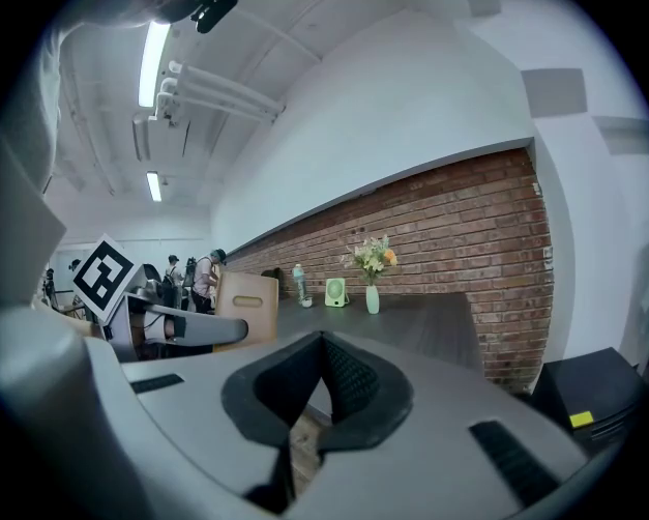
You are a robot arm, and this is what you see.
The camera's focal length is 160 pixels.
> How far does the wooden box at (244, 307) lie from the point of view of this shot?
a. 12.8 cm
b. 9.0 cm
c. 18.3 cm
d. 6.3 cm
c.
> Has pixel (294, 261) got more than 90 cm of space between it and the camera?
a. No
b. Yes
b.
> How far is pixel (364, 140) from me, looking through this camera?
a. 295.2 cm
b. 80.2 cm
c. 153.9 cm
b.
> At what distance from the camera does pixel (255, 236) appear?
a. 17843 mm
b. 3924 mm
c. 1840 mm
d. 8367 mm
c.
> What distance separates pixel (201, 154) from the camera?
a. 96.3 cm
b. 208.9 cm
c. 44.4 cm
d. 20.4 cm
b.
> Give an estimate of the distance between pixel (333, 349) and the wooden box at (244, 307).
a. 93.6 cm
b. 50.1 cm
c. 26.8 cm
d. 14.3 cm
d.
